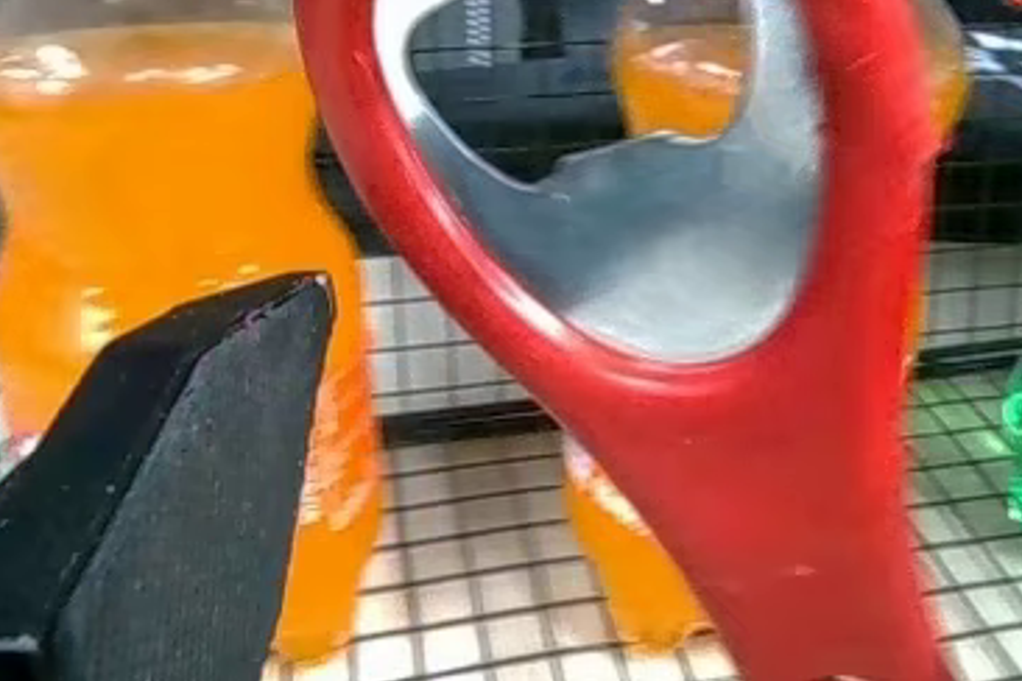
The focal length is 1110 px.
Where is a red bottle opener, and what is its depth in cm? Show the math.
Position in the image: (693, 300)
Edges: (527, 389), (925, 114)
Size in the image = √((925 - 527)² + (389 - 114)²) = 484 px
Real size ≈ 4.3 cm
Distance from the camera = focal length × real size / size in the image = 1110 × 4.3 / 484 = 9.9 cm
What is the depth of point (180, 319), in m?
0.09
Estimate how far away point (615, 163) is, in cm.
10.5
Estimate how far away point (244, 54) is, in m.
0.17
